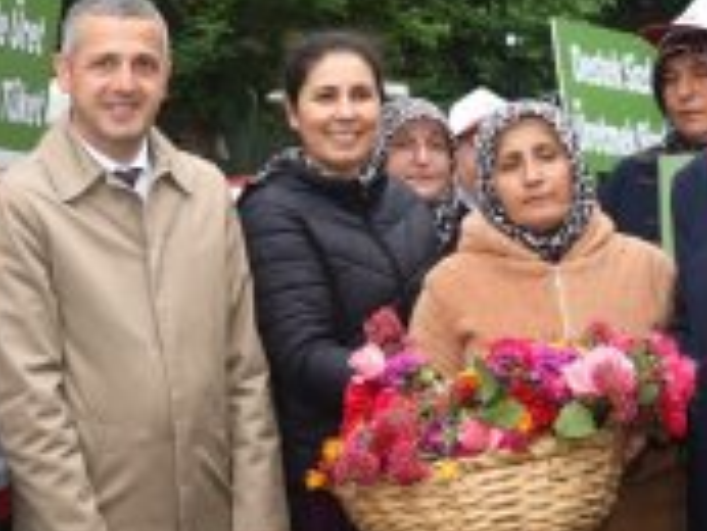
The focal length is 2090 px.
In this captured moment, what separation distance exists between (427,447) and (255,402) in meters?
0.59

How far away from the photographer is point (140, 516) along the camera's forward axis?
4.21 m

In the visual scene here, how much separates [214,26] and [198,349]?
17616 millimetres

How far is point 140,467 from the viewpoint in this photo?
4.19 meters

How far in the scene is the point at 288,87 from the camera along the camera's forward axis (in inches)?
195

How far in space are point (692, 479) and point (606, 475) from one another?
0.38 m

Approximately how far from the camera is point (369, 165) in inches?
190

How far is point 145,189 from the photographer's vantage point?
14.2 feet

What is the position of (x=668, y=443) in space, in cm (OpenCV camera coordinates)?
(64, 36, 428)

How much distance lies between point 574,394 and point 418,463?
309 millimetres

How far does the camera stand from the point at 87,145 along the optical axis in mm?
4298

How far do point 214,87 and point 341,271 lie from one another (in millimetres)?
17620

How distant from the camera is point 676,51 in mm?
6388

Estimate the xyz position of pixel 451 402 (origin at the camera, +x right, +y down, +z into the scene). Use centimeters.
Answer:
(18, 25, 387)

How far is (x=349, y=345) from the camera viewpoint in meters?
4.63

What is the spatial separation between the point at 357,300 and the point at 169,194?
54cm

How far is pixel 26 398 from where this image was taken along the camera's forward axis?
4.08 metres

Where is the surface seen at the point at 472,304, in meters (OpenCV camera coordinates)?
(0.24, 0.08, 4.34)
